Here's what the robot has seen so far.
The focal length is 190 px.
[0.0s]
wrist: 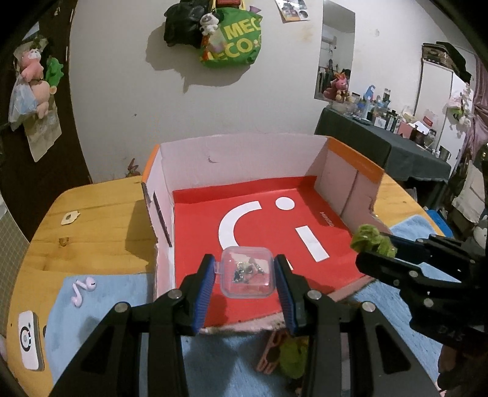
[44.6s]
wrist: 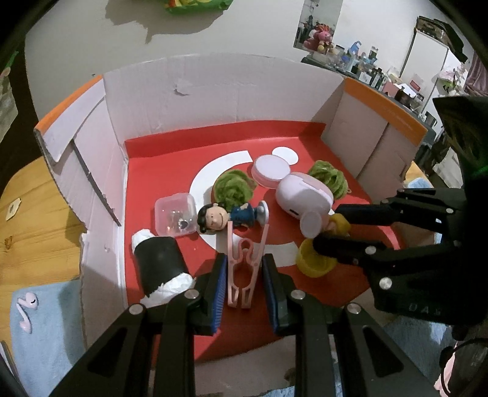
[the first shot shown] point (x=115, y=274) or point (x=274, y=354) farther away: point (x=115, y=274)
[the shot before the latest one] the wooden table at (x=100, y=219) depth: 27.1cm
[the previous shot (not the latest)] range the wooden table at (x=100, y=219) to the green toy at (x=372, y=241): 39.6cm
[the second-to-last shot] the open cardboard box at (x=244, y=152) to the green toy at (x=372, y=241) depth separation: 15.1cm
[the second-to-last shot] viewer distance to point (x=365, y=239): 12.7cm
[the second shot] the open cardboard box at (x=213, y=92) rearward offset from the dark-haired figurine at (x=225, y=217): 2.4cm
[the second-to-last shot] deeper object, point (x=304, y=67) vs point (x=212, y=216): point (x=304, y=67)
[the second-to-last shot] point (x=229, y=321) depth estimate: 16.1cm
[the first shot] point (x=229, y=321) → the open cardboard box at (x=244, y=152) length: 22.6cm
